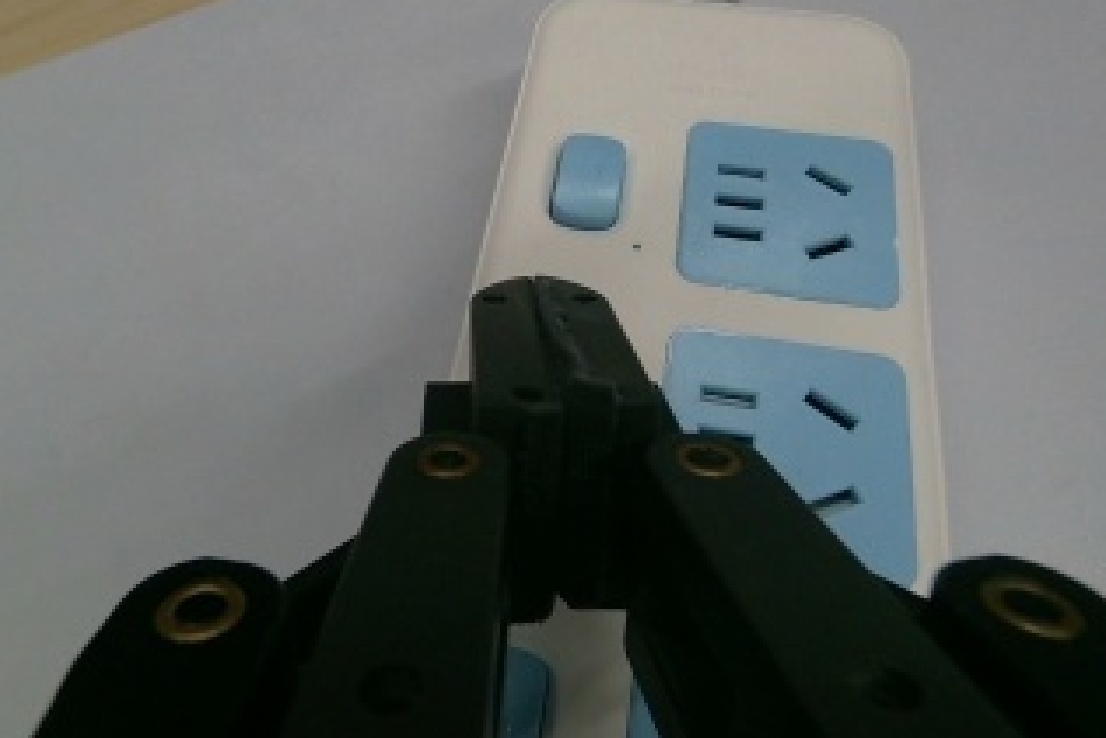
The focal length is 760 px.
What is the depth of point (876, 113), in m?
0.135
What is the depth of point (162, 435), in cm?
14.5
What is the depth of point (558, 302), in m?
0.098
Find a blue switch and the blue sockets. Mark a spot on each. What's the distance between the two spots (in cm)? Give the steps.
Blue switch: at (589, 180), depth ~ 12.9 cm
Blue sockets: at (789, 215), depth ~ 12.5 cm
Difference across the image ~ 3.3 cm
Depth difference = 12.9 - 12.5 = 0.4 cm
Total distance = sqrt(difference across the image**2 + depth difference**2) = sqrt(3.3**2 + 0.4**2) = 3.3 cm
